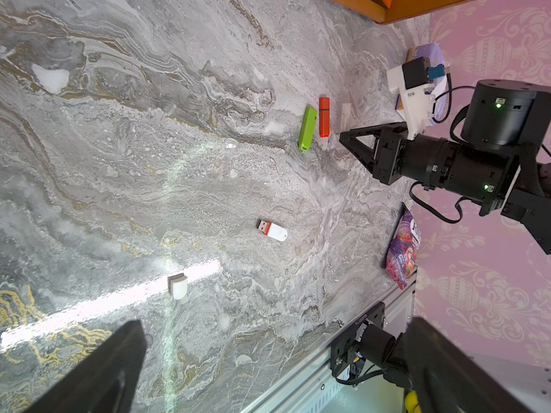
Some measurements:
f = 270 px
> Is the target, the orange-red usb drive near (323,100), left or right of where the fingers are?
right
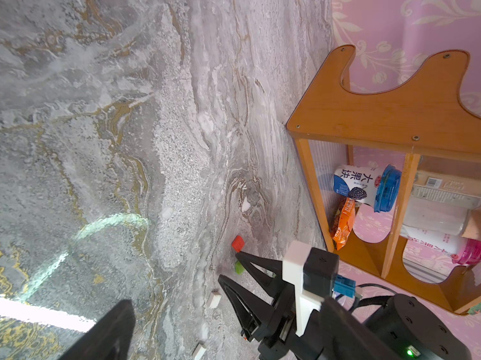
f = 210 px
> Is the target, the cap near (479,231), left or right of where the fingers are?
right
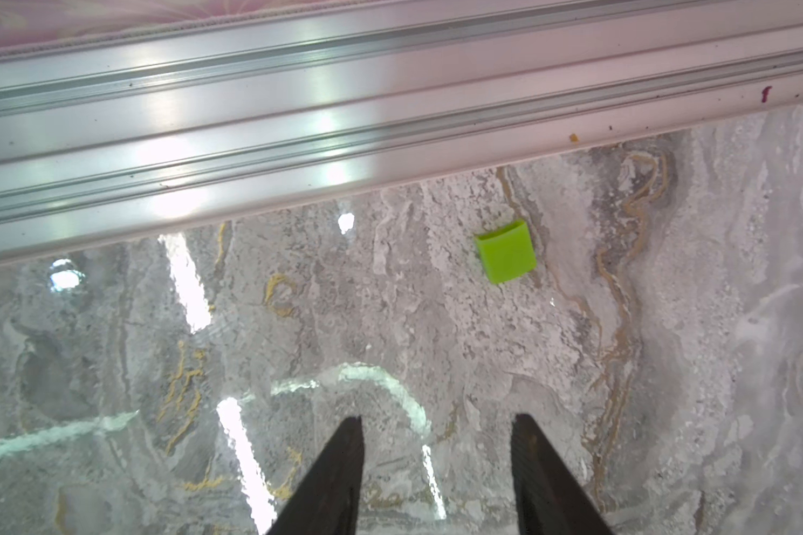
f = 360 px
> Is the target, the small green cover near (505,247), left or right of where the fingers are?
right
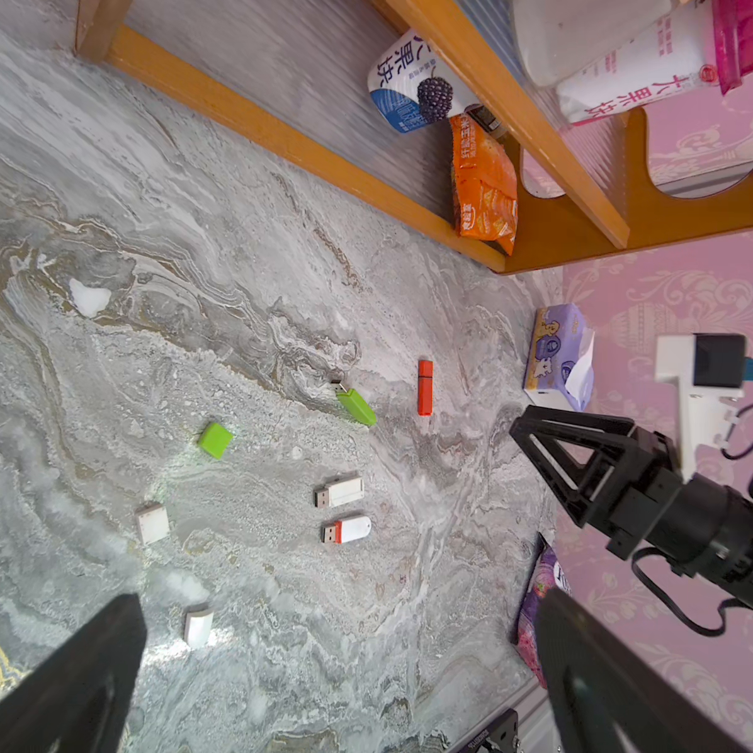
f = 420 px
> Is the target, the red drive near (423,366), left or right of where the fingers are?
right
